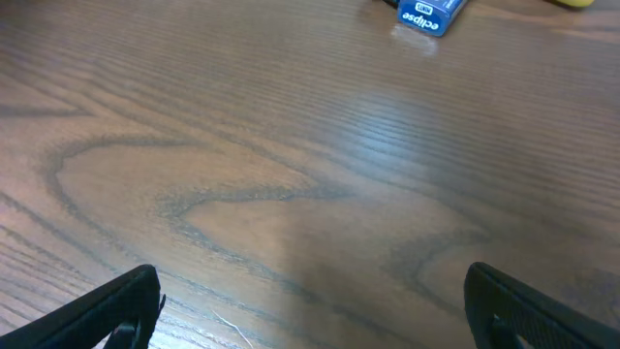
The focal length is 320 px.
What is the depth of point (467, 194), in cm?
18.8
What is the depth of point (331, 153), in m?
0.204
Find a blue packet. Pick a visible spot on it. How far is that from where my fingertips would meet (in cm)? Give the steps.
Where the fingertips would meet: at (306, 288), depth ≈ 9.5 cm
Blue packet: at (427, 15), depth ≈ 23.2 cm
Ahead = object depth - fingertip depth = 23.2 - 9.5 = 13.7 cm
Right of the fingertips ≈ 9.0 cm
Down from the fingertips ≈ -15.3 cm
Total distance = sqrt(ahead^2 + right^2 + down^2) = sqrt(13.7^2 + 9.0^2 + (-15.3)^2) = 22.4 cm
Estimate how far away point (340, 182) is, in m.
0.195
